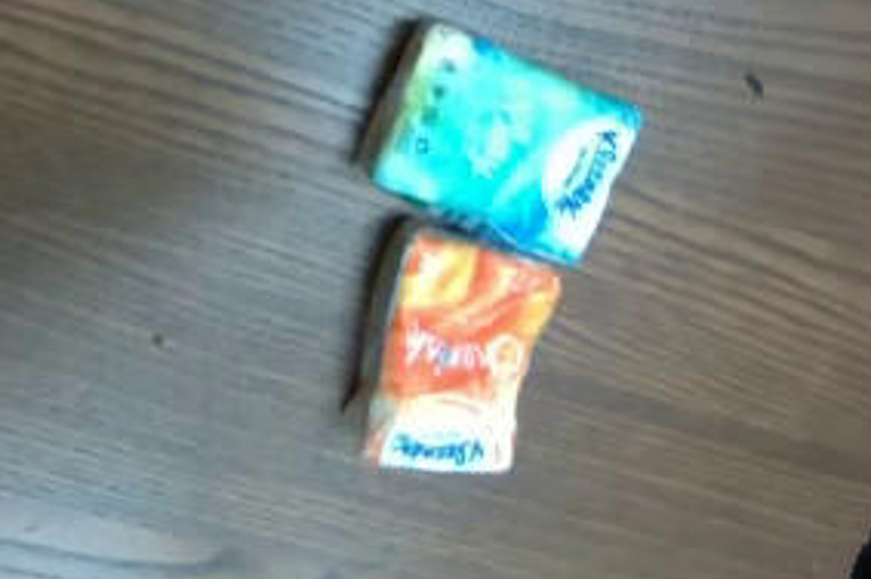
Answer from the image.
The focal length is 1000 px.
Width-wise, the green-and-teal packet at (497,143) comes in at 5.3 cm.
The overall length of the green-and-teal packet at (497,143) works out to 7.5 cm.
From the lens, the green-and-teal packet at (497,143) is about 30.1 cm away.
